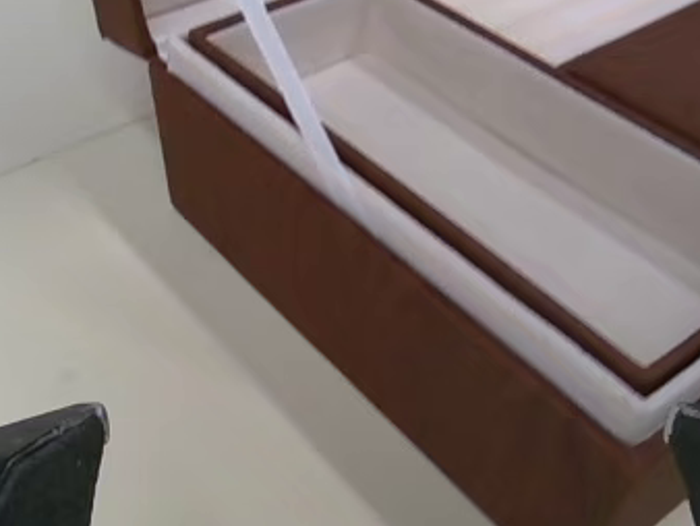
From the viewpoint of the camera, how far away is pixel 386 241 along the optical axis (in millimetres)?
172

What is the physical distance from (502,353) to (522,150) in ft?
0.29

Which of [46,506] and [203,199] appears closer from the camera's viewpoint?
[46,506]

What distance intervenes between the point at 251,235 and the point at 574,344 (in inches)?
4.11

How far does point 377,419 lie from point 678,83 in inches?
4.35

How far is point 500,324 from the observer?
5.98 inches

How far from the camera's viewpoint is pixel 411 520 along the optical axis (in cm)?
18.3

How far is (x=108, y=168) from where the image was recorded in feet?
0.92

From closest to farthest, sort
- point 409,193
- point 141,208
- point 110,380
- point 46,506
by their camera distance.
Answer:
point 46,506 < point 409,193 < point 110,380 < point 141,208

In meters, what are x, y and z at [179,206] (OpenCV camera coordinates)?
(-0.053, -0.017, 0.255)

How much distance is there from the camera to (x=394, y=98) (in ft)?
0.82

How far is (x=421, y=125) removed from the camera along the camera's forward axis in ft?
0.79

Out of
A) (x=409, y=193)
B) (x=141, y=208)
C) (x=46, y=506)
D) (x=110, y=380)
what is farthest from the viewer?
(x=141, y=208)

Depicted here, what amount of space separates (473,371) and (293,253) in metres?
0.06

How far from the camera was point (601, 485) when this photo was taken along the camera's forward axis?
0.14m

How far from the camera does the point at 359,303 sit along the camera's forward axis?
0.19 metres

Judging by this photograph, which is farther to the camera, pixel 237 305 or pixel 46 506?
pixel 237 305

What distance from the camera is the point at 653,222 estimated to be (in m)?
0.20

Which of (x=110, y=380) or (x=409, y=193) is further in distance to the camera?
(x=110, y=380)

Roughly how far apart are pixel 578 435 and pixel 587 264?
2.39 inches

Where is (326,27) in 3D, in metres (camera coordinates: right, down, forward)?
(-0.007, -0.070, 0.252)

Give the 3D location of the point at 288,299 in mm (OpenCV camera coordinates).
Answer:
(-17, 10, 219)

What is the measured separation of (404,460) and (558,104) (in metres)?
0.10
